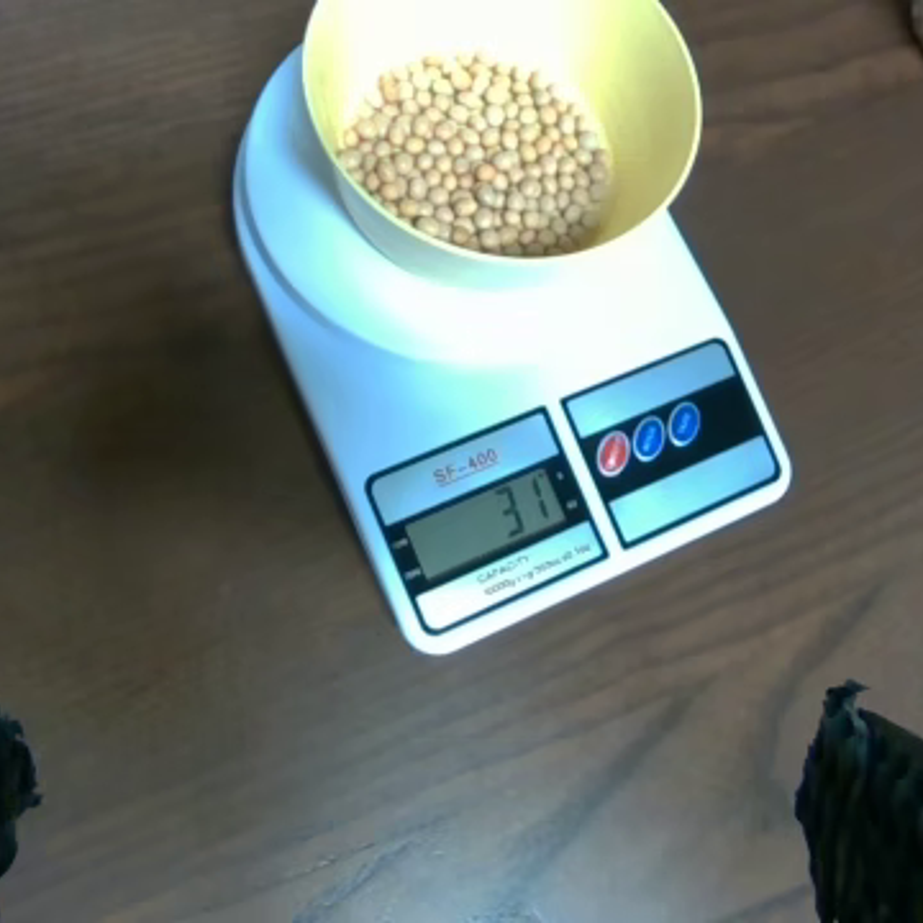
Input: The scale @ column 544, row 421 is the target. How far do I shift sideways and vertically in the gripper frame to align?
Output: It's 0.04 metres right and 0.04 metres down.
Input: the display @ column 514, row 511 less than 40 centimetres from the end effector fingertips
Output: yes
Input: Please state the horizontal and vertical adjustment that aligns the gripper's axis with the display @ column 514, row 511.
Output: It's 0.03 metres right and 0.06 metres down.
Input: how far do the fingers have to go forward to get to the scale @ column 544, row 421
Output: Approximately 0.19 metres.
